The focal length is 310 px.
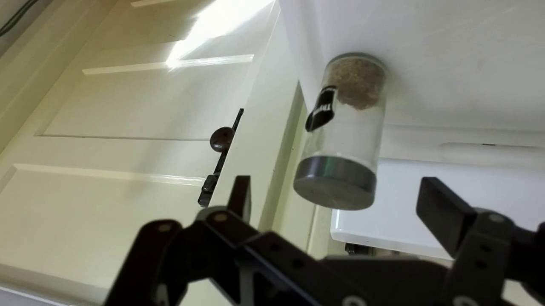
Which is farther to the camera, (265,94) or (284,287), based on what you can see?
(265,94)

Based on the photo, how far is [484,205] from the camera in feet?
0.931

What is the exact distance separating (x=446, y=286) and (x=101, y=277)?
70.0cm

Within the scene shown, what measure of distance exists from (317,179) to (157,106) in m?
0.804

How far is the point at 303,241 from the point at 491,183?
8.84 inches

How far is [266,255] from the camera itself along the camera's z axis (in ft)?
0.288

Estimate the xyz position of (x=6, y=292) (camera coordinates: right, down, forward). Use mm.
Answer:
(-583, 302, 679)

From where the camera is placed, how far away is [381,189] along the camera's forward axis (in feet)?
1.077

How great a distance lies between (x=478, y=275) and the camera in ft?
0.261

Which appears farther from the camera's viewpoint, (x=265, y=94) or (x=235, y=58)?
(x=235, y=58)

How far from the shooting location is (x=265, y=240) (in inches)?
3.71

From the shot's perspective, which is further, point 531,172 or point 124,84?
point 124,84

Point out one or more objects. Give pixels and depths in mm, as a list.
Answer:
- jar [351, 123]: 176 mm

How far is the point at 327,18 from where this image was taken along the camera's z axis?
18.6 centimetres

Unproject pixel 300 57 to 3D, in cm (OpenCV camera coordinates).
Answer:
(1.8, -6.8, 21.8)

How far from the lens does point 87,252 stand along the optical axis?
665 mm

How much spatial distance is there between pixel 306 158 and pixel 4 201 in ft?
3.378

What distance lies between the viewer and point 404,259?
9.7 centimetres
